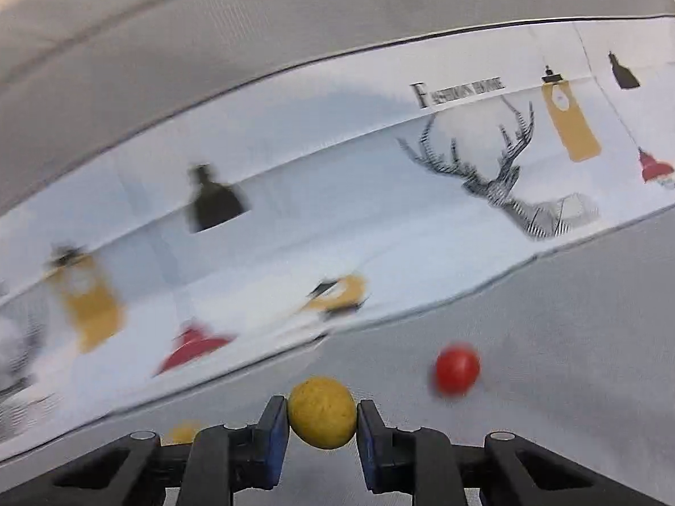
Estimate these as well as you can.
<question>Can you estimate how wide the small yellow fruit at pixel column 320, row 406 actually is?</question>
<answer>About 2.1 cm.</answer>
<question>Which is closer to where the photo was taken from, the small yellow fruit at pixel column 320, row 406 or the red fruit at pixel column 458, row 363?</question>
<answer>The small yellow fruit, by the look of it.</answer>
